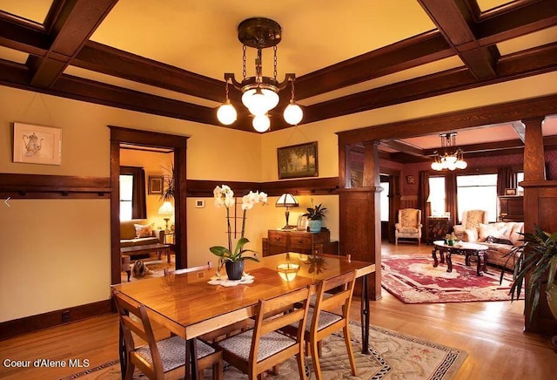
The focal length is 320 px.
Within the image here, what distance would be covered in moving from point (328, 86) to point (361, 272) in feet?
7.03

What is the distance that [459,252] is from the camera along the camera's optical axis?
231 inches

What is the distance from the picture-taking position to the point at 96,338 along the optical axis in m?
3.17

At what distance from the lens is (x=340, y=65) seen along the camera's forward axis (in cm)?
347

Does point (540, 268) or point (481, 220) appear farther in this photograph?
point (481, 220)

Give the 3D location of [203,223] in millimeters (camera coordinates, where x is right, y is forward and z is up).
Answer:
(-1123, 4816, -500)

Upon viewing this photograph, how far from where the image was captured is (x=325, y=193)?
4.82 m

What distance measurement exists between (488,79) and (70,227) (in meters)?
4.77

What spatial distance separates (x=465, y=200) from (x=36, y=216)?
9.87 metres

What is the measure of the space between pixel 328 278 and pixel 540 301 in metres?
2.45

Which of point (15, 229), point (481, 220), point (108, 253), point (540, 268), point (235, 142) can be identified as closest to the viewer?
point (540, 268)

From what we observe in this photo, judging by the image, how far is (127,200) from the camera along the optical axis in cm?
843

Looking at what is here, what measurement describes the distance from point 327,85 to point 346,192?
1.51 m

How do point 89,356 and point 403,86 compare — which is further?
point 403,86

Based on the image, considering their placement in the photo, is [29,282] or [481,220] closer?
[29,282]

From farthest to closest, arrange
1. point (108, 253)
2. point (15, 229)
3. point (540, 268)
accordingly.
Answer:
1. point (108, 253)
2. point (15, 229)
3. point (540, 268)

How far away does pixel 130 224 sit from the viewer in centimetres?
736

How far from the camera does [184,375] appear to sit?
1.74 metres

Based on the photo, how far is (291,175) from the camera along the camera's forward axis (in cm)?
518

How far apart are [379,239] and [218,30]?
323 cm

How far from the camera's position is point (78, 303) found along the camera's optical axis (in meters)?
3.62

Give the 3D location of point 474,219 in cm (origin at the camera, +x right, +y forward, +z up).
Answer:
(504, 830, -75)

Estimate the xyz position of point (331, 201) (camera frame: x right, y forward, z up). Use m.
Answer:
(0.78, 4.76, -0.17)
